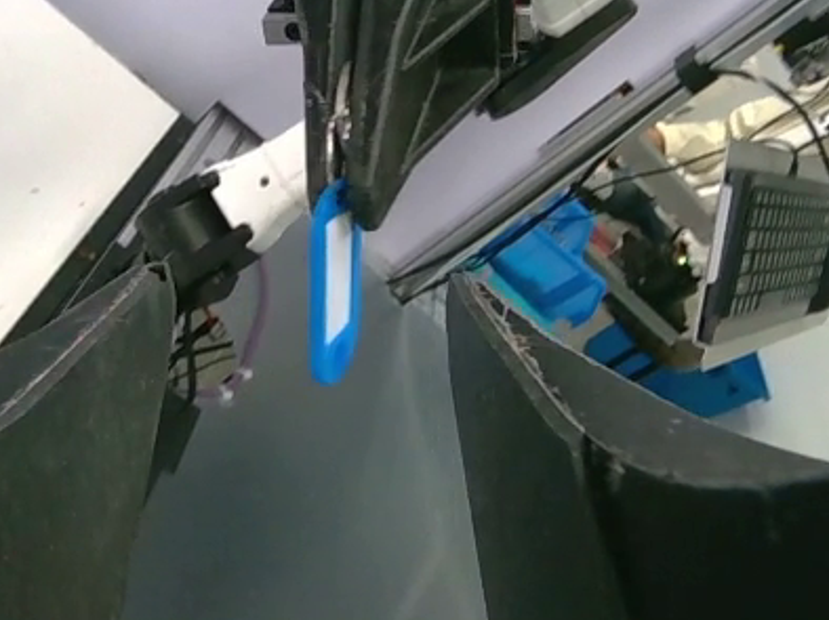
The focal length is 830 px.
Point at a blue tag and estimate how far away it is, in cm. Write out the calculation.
Pixel: (333, 242)
Edges: (335, 183), (335, 381)
Size in the image = 381 - 183 = 198 px
True size ≈ 4.2 cm
Depth = focal length · true size / size in the image = 830 · 4.2 / 198 = 17.6 cm
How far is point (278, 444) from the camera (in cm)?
71.1
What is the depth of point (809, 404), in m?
2.51
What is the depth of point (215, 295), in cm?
60.5
